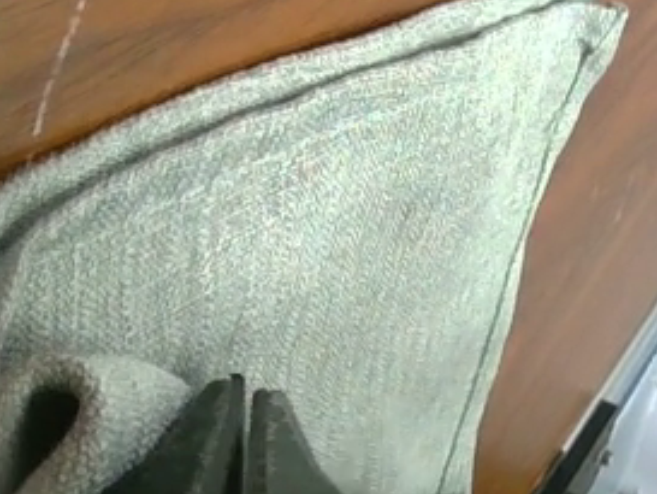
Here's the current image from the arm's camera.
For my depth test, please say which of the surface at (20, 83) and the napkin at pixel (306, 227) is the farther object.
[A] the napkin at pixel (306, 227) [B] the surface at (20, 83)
A
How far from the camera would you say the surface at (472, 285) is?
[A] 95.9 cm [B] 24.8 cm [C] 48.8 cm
B
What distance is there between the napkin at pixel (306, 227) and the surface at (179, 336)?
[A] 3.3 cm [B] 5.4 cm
A
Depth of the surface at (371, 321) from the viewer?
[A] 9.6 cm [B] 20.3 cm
B
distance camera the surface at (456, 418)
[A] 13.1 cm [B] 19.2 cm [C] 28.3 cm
C
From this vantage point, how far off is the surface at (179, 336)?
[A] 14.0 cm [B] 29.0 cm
A
